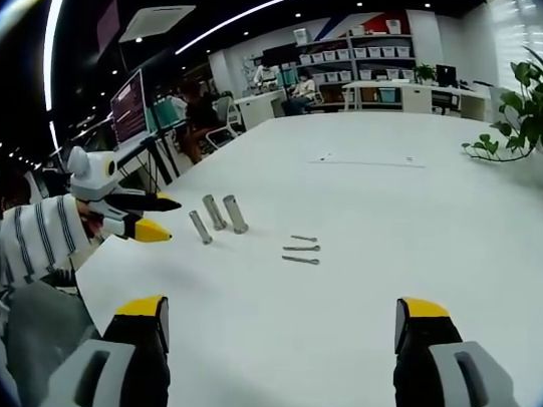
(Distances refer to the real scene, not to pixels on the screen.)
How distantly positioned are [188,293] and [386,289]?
257mm

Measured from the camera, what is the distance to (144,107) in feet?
1.823

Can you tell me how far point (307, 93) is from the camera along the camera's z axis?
12.174ft

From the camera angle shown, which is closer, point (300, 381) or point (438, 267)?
point (300, 381)

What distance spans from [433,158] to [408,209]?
239mm

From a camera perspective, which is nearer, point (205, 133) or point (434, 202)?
point (434, 202)

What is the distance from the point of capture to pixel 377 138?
571 mm

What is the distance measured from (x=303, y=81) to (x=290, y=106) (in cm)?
88.0

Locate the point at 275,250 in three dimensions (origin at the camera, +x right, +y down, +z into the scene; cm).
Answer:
(0.6, 6.7, 30.1)

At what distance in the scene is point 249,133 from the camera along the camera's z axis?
3.104ft

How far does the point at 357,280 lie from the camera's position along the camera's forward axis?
0.735 ft

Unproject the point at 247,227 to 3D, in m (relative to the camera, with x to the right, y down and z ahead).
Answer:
(-0.041, 0.040, 0.359)

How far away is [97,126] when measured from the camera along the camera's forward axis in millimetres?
3842

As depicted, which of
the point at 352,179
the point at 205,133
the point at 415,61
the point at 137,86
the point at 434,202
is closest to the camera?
the point at 434,202

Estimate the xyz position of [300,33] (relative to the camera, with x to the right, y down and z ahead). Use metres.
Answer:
(0.710, -4.188, 3.975)

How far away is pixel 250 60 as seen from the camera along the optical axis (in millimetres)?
4953

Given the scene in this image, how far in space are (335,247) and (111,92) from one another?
5.912 meters

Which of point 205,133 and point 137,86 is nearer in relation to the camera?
point 137,86

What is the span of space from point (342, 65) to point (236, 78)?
300.8 centimetres

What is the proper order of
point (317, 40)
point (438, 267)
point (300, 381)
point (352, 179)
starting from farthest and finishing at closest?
1. point (317, 40)
2. point (352, 179)
3. point (438, 267)
4. point (300, 381)

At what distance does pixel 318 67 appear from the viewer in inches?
170.19

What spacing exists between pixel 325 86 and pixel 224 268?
532.3 cm

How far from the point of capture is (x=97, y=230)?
24.4 cm
